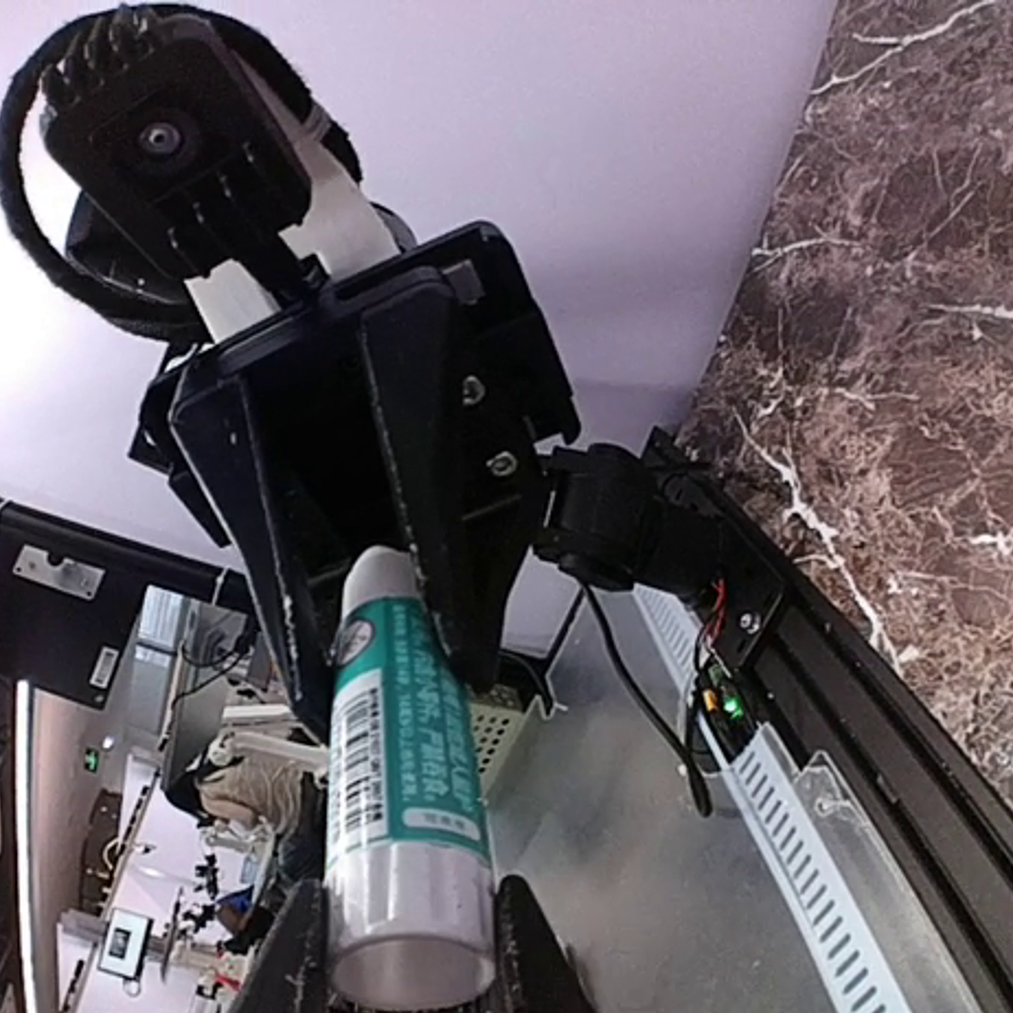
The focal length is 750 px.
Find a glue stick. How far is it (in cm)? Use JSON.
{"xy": [411, 882], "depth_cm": 8.4}
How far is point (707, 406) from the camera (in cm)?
60.9
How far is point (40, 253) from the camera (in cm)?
15.1
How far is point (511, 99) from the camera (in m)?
0.572
